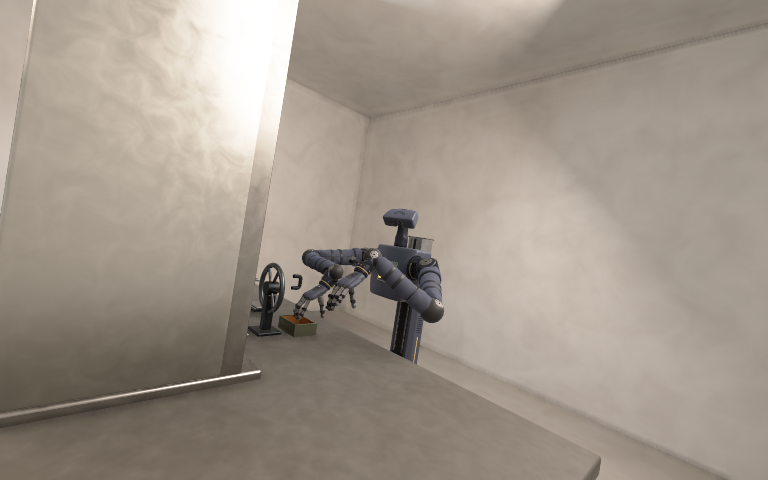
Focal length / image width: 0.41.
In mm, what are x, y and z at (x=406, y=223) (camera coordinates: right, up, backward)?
(114, 84, -1670)

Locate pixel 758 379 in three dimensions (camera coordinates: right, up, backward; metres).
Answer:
(2.377, -0.885, -2.091)

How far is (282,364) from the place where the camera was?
3.399 ft

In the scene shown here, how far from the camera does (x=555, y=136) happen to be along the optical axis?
3.145 meters

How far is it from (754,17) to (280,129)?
169.83 inches

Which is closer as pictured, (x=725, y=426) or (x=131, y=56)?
(x=131, y=56)

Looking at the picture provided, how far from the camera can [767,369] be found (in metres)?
2.069

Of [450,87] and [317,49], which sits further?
[450,87]

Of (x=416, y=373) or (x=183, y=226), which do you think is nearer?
(x=183, y=226)

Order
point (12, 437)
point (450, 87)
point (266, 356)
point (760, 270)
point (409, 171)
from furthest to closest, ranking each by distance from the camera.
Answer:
point (409, 171), point (450, 87), point (760, 270), point (266, 356), point (12, 437)

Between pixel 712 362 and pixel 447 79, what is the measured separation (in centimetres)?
332.8

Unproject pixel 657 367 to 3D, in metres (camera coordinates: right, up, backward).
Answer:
(2.026, -0.944, -2.441)

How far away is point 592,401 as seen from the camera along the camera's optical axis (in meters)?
2.703

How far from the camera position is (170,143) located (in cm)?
71.5

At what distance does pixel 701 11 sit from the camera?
2.227 meters

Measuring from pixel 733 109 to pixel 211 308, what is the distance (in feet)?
11.192

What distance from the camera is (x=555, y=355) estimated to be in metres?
2.937

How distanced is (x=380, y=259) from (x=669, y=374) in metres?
2.533

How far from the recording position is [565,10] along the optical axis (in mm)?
2401

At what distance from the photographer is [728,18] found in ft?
7.379

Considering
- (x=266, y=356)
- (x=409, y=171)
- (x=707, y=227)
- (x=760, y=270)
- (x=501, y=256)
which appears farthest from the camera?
(x=409, y=171)

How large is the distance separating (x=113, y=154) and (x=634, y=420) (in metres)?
3.424

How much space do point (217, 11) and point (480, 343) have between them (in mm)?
3441
